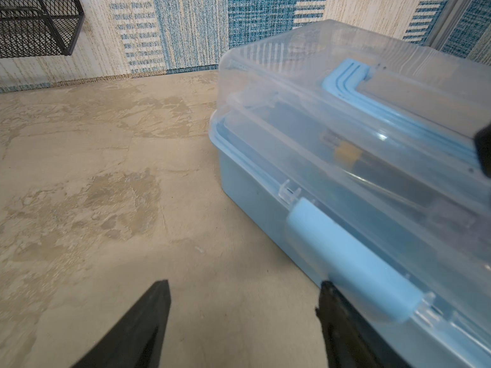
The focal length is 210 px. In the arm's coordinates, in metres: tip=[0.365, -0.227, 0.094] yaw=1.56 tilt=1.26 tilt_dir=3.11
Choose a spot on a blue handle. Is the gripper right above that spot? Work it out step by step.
Blue handle: at (384, 296)
Going straight down, the gripper lands at: (237, 334)
Error right in the picture ≈ 0.046 m
Error up in the picture ≈ -0.010 m, after correcting for the viewing angle (in raw pixels, the point is above the landing spot)
Picture right, in the arm's axes = (cos(yaw), sin(yaw)) = (cos(1.56), sin(1.56)) = (0.011, 1.000)
Picture up, in the arm's axes = (-sin(yaw), cos(yaw)) = (-1.000, 0.011)
Move = error right × picture right + error up × picture up = 0.046 × (0.011, 1.000) + (-0.010) × (-1.000, 0.011) = (0.011, 0.046) m
New position = tip + move = (0.365, -0.227) + (0.011, 0.046) = (0.376, -0.181) m
Length of the move = √(0.011² + 0.046²) = 0.047 m
Lined up (within 0.02 m)? 0.047 ≥ 0.02, so no
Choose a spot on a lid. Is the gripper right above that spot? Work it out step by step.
Lid: at (350, 117)
Going straight down, the gripper lands at: (237, 334)
Error right in the picture ≈ 0.050 m
Error up in the picture ≈ 0.056 m
Picture right, in the arm's axes = (cos(yaw), sin(yaw)) = (cos(1.56), sin(1.56)) = (0.011, 1.000)
Picture up, in the arm's axes = (-sin(yaw), cos(yaw)) = (-1.000, 0.011)
Move = error right × picture right + error up × picture up = 0.050 × (0.011, 1.000) + 0.056 × (-1.000, 0.011) = (-0.055, 0.051) m
New position = tip + move = (0.365, -0.227) + (-0.055, 0.051) = (0.310, -0.176) m
Length of the move = √((-0.055)² + 0.051²) = 0.075 m
Lined up (within 0.02 m)? 0.075 ≥ 0.02, so no
